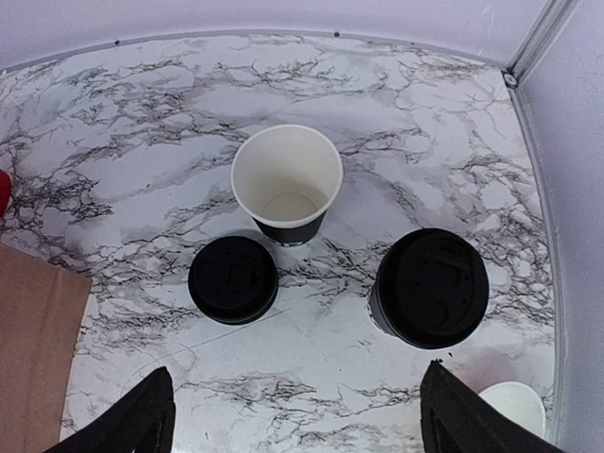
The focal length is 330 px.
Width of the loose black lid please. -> 8.8 cm
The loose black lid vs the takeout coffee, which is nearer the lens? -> the takeout coffee
